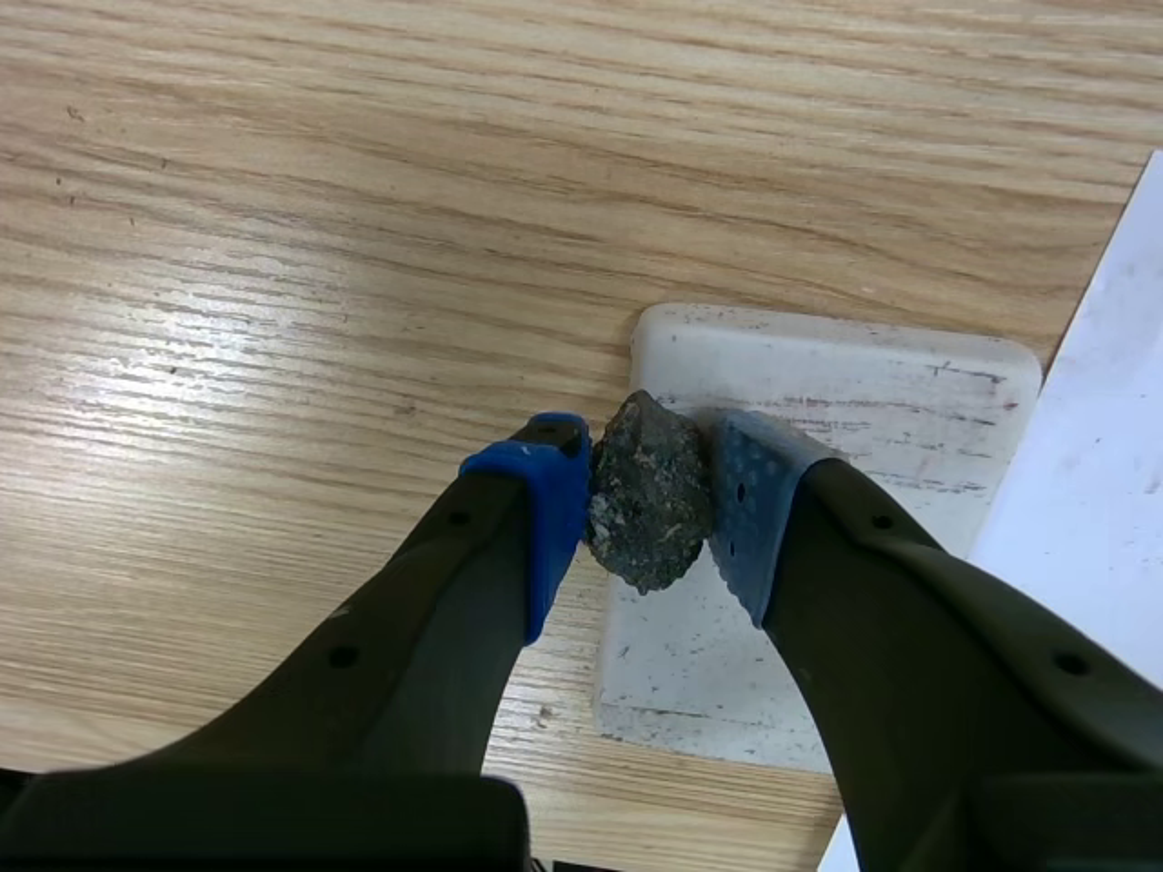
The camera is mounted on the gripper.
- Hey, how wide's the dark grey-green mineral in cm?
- 2.6 cm
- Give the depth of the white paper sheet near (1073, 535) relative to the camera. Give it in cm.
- 13.0 cm
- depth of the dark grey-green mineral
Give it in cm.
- 12.8 cm
